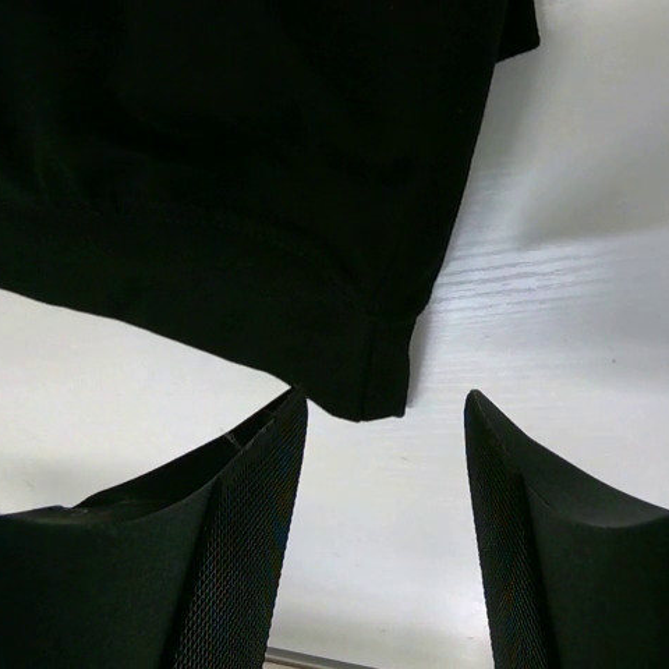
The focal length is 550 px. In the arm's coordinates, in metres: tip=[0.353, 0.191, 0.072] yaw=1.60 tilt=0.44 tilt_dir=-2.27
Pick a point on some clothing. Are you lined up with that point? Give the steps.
Clothing: at (230, 177)
Where the gripper would land: (443, 300)
Gap right in the image ≈ -0.075 m
Gap up in the image ≈ 0.039 m
Image right, in the arm's axes = (cos(yaw), sin(yaw)) = (cos(1.60), sin(1.60)) = (-0.029, 1.000)
Image up, in the arm's axes = (-sin(yaw), cos(yaw)) = (-1.000, -0.029)
Move = gap right × image right + gap up × image up = -0.075 × (-0.029, 1.000) + 0.039 × (-1.000, -0.029) = (-0.037, -0.076) m
Goal = tip + move = (0.353, 0.191) + (-0.037, -0.076) = (0.316, 0.115) m
Distance to move = √((-0.037)² + (-0.076)²) = 0.085 m
Lined up (within 0.02 m)? 0.085 ≥ 0.02, so no
